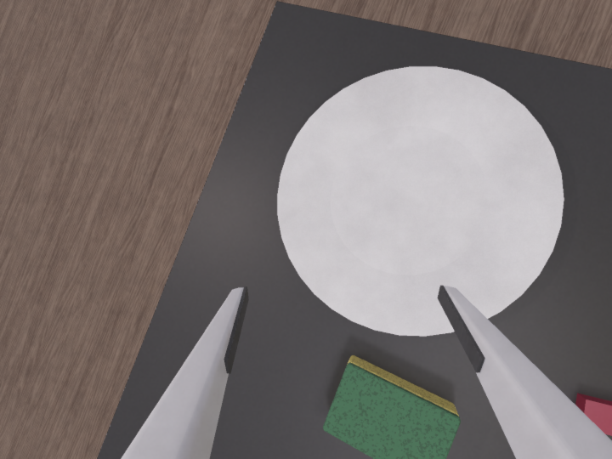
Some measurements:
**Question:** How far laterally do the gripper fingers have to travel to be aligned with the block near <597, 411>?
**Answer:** 20.4 cm right.

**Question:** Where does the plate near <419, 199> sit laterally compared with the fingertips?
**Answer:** 8.9 cm right.

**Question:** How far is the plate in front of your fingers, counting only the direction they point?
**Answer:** 19.2 cm.

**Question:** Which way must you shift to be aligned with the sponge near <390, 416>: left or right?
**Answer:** Right.

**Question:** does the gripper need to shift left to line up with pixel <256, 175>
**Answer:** Yes.

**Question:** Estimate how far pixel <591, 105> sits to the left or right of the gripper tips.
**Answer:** 22.3 cm right.

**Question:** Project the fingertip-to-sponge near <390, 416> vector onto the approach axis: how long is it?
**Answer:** 7.9 cm.

